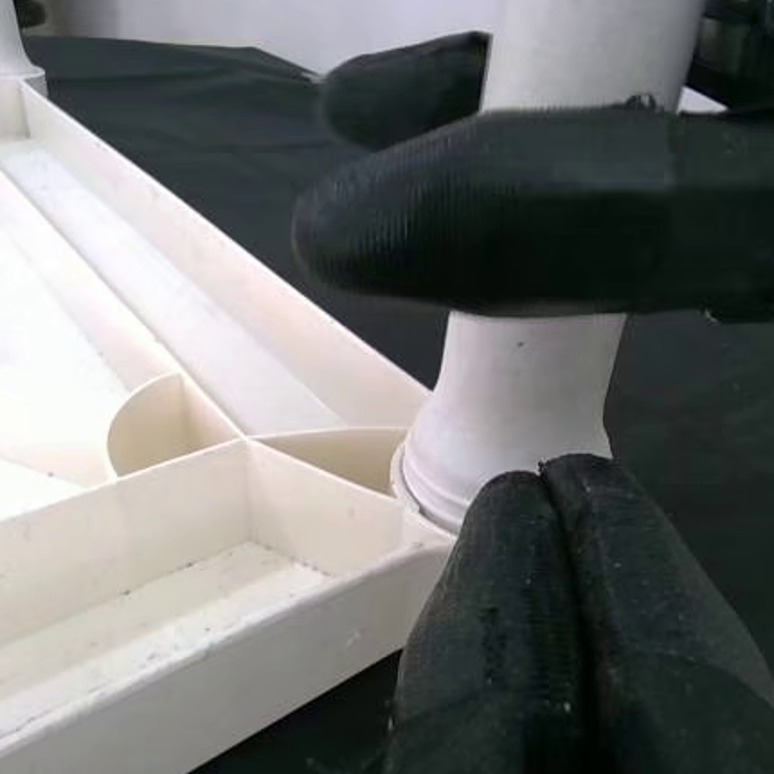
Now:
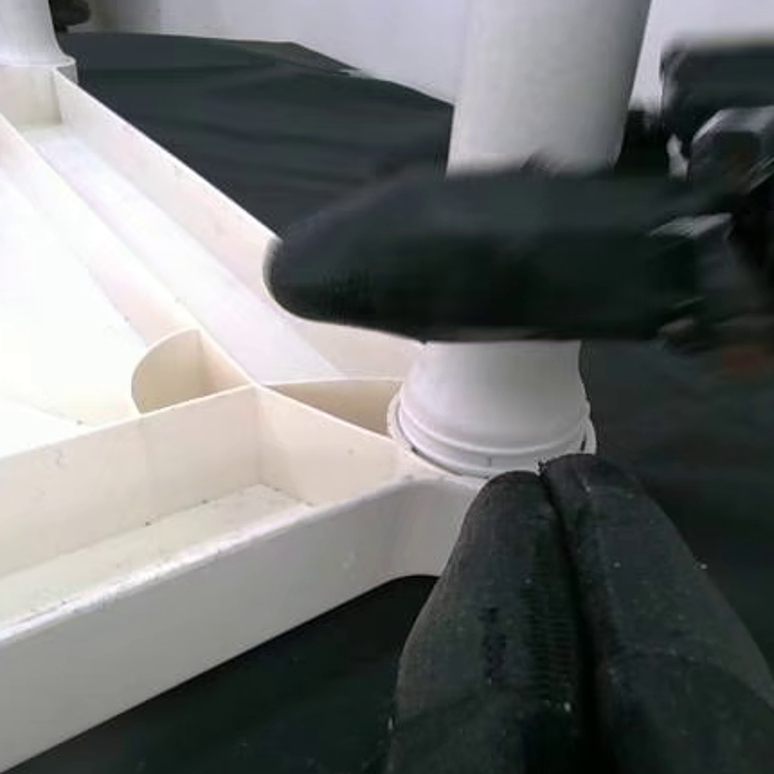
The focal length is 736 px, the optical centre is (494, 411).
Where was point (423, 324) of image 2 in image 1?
moved
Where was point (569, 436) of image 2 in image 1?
hidden
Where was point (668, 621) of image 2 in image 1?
on the gripper
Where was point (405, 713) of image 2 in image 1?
on the gripper
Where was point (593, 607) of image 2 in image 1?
on the gripper
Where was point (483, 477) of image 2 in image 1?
hidden
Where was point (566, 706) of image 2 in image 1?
on the gripper
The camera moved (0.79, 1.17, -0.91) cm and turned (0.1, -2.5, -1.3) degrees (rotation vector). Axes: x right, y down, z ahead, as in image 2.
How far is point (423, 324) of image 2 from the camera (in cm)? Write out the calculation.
Match in image 1: it moved, so can't triangulate
Estimated depth ≈ 12.6 cm
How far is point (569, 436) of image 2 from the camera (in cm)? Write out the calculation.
Match in image 1: hidden, so can't triangulate
Estimated depth ≈ 18.9 cm
